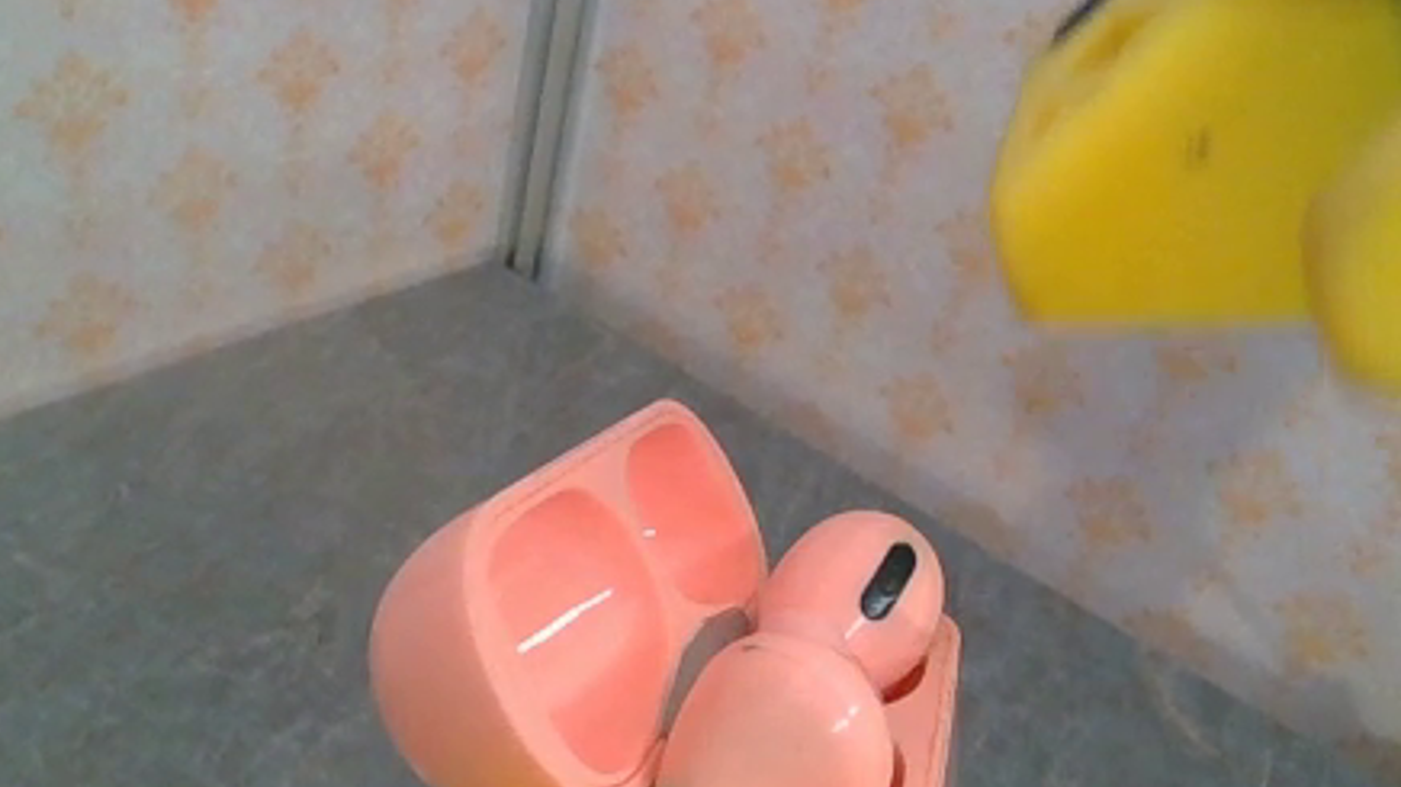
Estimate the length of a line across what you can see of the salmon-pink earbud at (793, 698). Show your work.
True size ≈ 1.3 cm
Endpoints: (702, 673), (887, 725)
Size in pixels = √((887 - 702)² + (725 - 673)²) = 192 px
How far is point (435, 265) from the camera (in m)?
0.926
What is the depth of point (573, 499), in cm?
9.3
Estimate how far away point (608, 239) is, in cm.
95.6
